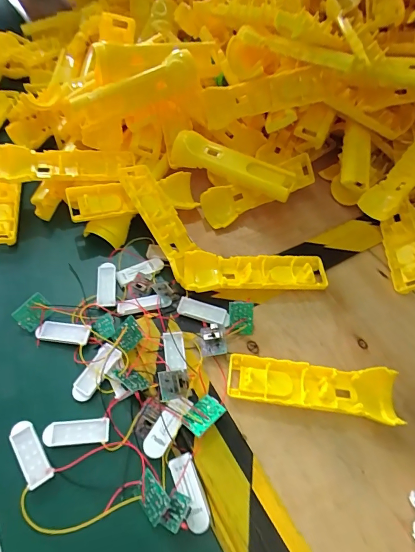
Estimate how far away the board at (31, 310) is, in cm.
38.8
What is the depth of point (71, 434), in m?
0.33
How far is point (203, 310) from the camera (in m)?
0.39
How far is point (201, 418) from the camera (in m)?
0.33
